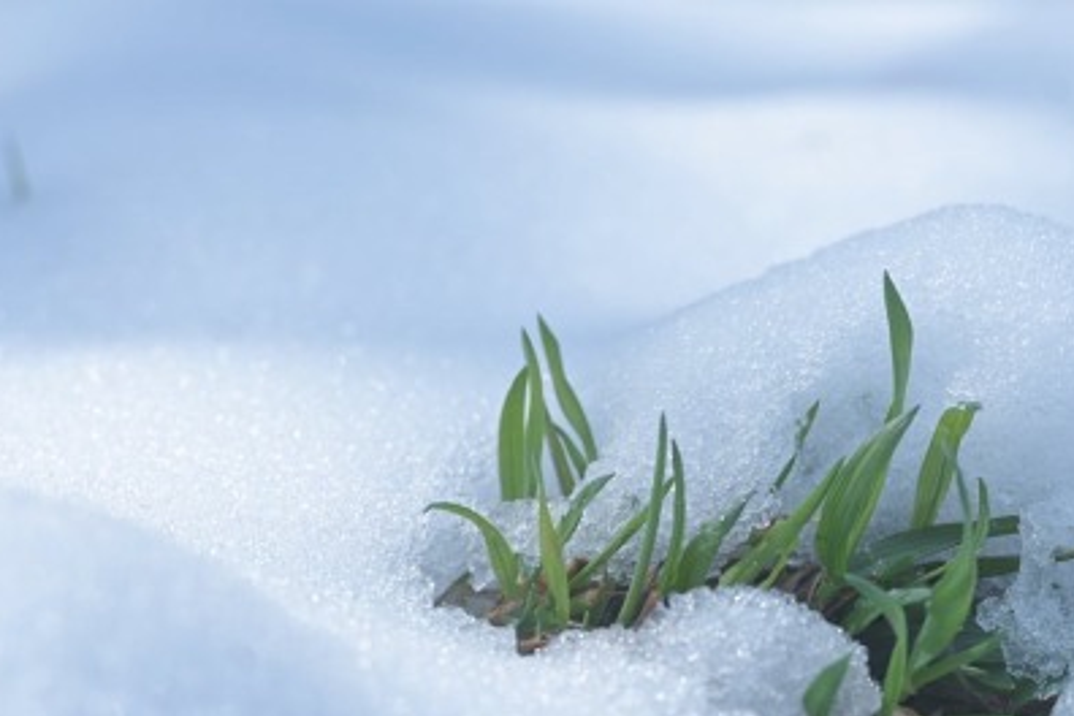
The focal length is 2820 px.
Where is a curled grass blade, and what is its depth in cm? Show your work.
Pixel: (649, 532)
Opposite edges: (630, 625), (665, 419)
Apparent size = √((665 − 630)² + (625 − 419)²) = 209 px
True size ≈ 4.5 cm
Distance = focal length × true size / apparent size = 2820 × 4.5 / 209 = 60.7 cm
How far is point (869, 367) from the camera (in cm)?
65.1
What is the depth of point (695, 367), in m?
0.671
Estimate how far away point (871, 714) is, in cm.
58.5
